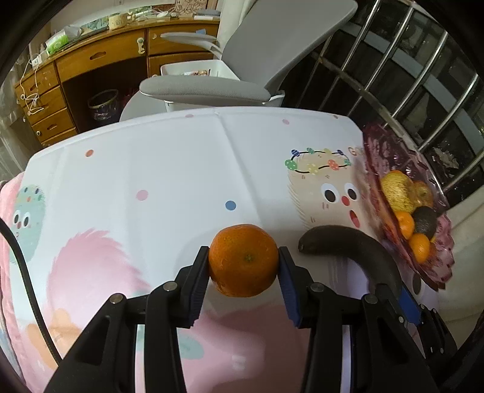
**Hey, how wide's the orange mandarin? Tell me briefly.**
Around 4.0 centimetres across.

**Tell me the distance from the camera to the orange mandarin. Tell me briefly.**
That's 9.6 centimetres.

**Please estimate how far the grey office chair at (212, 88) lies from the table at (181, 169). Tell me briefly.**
It comes to 16.3 centimetres.

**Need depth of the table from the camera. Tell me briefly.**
Its depth is about 19.0 centimetres.

